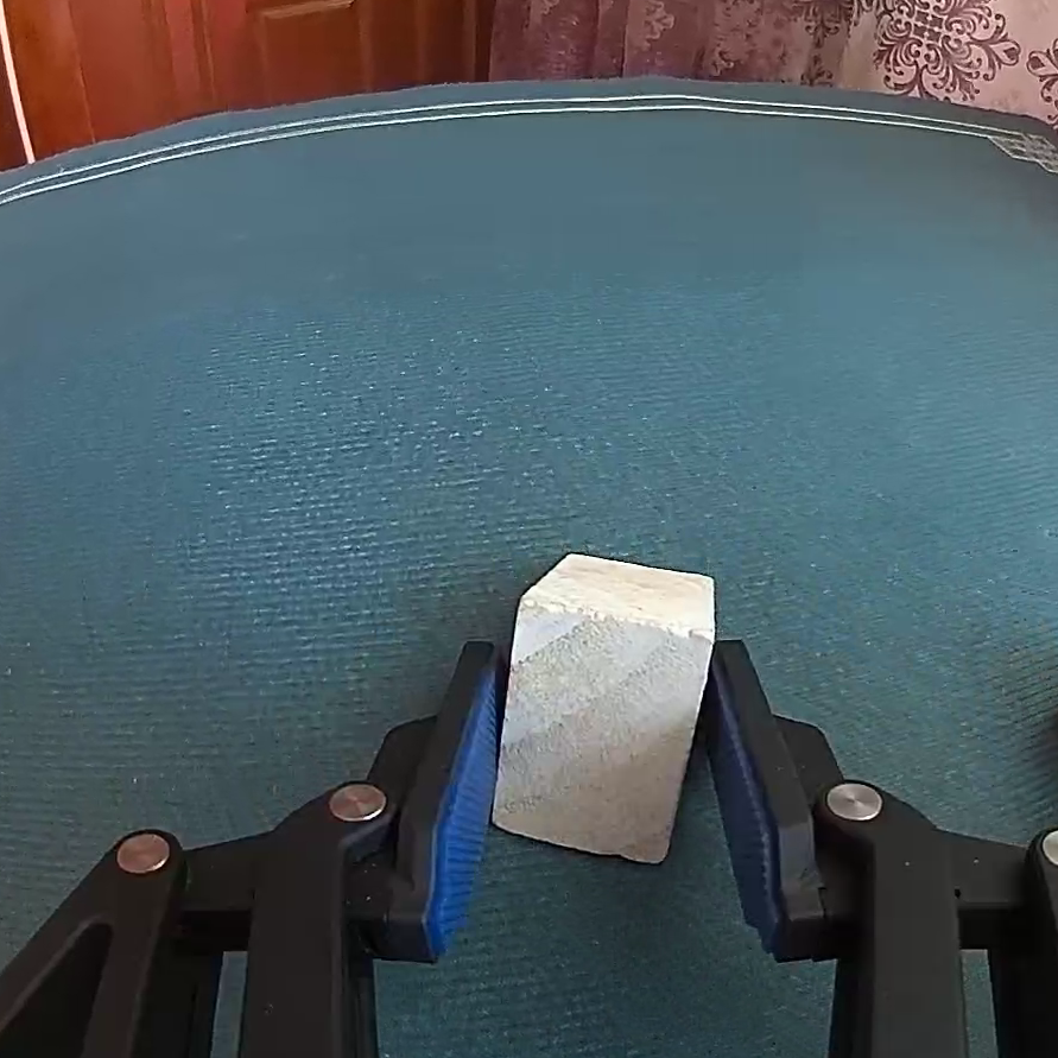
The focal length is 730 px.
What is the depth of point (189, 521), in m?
0.15
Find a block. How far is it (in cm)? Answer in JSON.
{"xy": [604, 717], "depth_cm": 11.0}
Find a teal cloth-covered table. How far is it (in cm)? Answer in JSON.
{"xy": [492, 397], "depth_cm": 17.9}
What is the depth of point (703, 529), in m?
0.16
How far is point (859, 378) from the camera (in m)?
0.20
